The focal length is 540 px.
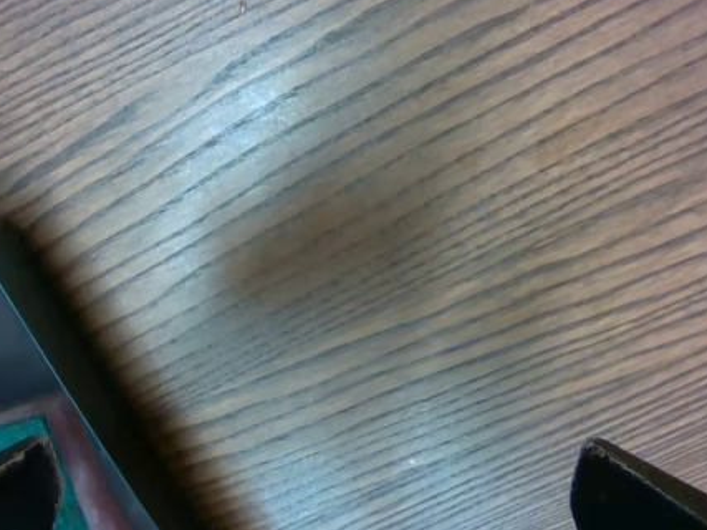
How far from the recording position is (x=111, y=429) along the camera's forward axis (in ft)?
0.659

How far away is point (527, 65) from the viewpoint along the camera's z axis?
8.18 inches

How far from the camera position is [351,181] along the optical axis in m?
0.211

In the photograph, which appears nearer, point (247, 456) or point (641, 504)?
point (641, 504)

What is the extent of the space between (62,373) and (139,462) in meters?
0.052

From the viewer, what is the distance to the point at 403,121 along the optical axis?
0.682 ft

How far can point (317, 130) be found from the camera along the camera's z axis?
0.206m

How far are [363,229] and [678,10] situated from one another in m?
0.142

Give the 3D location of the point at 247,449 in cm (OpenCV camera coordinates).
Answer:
(-4.6, 8.1, 23.1)

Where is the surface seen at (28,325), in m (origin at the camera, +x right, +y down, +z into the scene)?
(-0.112, 0.021, 0.176)

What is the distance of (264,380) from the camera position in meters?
0.225

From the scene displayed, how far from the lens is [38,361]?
0.211m

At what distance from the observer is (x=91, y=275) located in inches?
8.23

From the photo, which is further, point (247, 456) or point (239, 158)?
point (247, 456)

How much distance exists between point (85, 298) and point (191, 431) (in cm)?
7.2

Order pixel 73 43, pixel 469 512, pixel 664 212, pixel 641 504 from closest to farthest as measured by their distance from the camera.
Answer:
pixel 641 504, pixel 73 43, pixel 664 212, pixel 469 512

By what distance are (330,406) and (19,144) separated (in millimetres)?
163

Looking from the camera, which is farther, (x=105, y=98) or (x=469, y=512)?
(x=469, y=512)

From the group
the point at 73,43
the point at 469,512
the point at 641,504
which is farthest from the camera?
the point at 469,512

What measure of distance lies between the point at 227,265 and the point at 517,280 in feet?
0.388

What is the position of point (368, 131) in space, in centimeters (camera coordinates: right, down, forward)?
(0.5, -5.1, 20.7)

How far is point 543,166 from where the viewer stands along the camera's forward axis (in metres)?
0.217

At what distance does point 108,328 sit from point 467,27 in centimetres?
18.4
